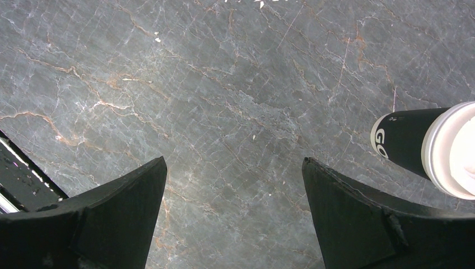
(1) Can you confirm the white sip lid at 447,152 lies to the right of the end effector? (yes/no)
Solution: Yes
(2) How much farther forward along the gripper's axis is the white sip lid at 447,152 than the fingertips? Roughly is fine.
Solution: 0.04 meters
